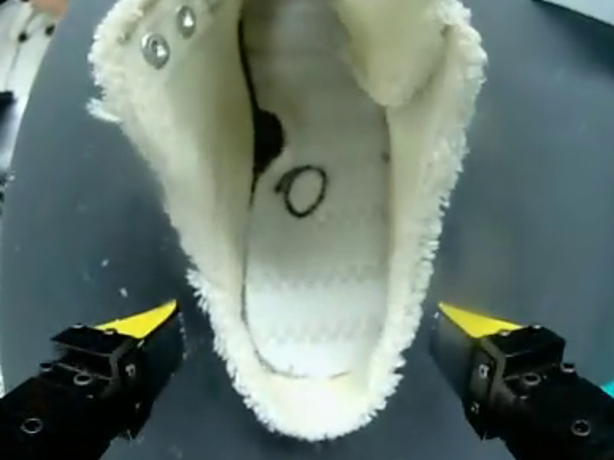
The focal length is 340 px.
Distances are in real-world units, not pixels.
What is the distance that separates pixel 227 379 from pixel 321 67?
0.162 metres

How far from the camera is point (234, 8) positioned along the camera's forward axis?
10.9 cm

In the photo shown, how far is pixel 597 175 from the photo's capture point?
0.549 ft

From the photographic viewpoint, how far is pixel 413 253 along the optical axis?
96 millimetres

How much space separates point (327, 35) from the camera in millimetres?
166

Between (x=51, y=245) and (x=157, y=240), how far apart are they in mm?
71

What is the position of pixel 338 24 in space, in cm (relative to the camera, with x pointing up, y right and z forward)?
(11.8, 1.8, 16.9)

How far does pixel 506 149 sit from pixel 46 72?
308mm

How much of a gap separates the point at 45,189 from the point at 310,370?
17.5cm

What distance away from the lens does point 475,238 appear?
15.9 centimetres

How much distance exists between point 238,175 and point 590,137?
9.42 inches

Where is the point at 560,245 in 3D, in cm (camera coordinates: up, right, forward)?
(-1.4, 15.1, 15.9)

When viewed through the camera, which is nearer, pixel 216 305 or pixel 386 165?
pixel 216 305

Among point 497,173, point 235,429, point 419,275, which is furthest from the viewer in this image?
point 497,173

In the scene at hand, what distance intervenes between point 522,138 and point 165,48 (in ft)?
0.635

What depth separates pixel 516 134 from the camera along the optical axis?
0.169 meters

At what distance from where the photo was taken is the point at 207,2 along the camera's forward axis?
0.293ft

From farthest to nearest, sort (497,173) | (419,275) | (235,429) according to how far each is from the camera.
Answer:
(497,173)
(235,429)
(419,275)

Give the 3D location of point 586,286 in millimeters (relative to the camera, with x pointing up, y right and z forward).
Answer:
(-41, 174, 156)

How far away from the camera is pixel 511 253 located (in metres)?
0.158

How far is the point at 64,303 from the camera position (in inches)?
5.68

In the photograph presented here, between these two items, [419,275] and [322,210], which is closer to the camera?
[419,275]

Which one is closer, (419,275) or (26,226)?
(419,275)
